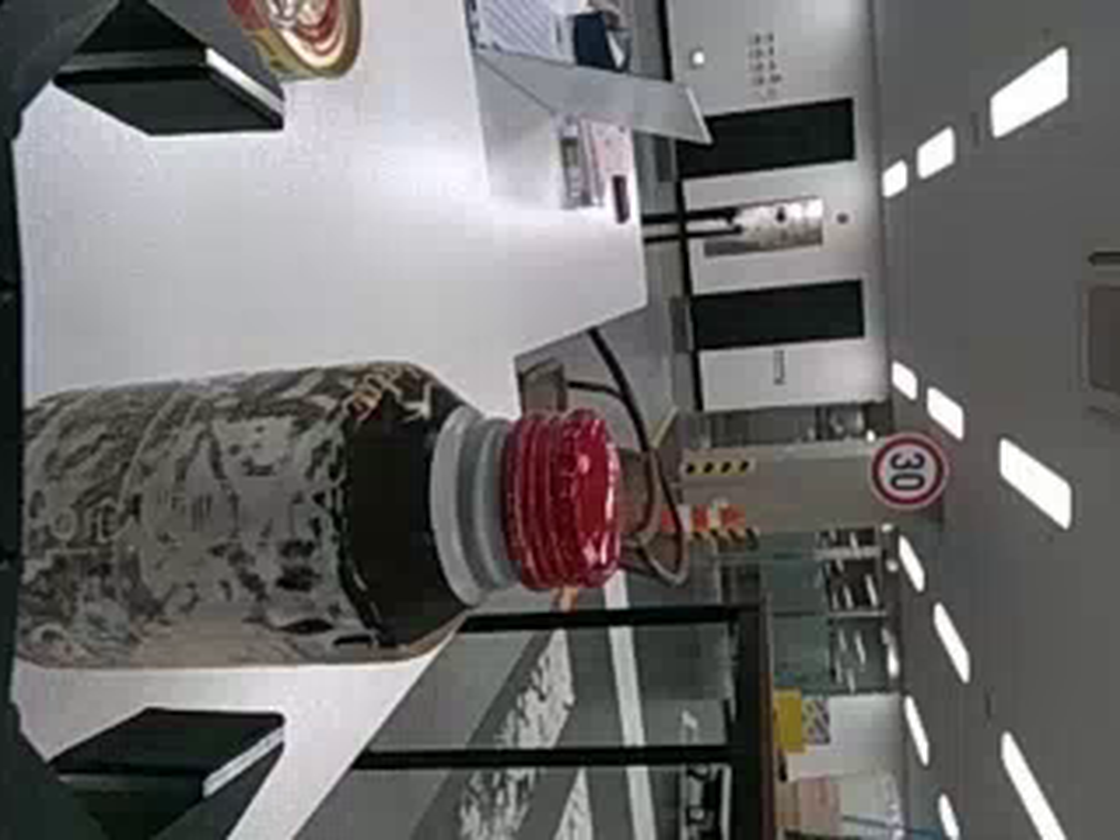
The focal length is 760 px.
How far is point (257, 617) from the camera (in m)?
0.147
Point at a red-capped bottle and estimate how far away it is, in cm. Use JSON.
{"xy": [278, 516], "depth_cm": 14.2}
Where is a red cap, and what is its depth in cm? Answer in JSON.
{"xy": [561, 474], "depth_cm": 15.5}
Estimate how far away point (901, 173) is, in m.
7.002
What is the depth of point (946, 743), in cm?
609.2
